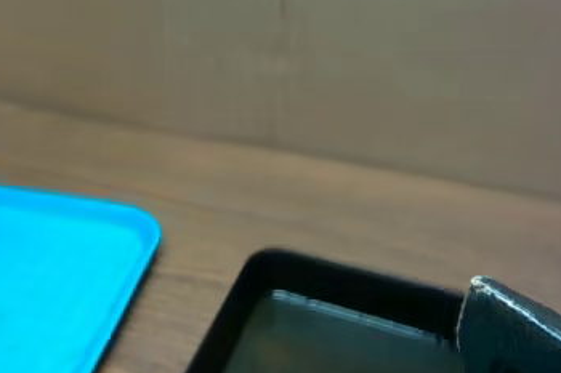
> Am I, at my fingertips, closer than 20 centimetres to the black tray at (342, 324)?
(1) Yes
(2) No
2
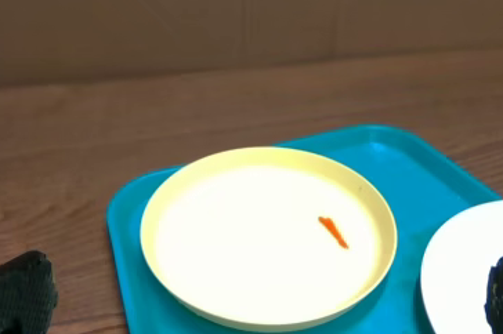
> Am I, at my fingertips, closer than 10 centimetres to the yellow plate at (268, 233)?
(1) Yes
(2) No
2
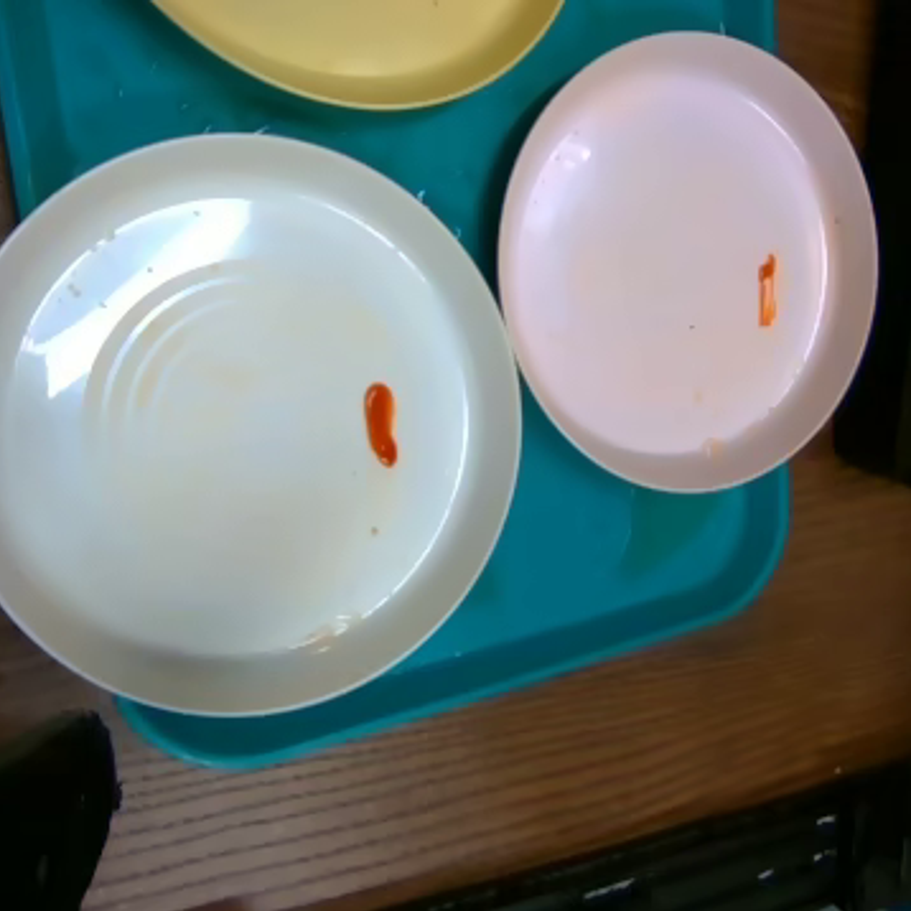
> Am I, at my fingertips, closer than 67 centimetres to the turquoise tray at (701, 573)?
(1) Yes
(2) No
1
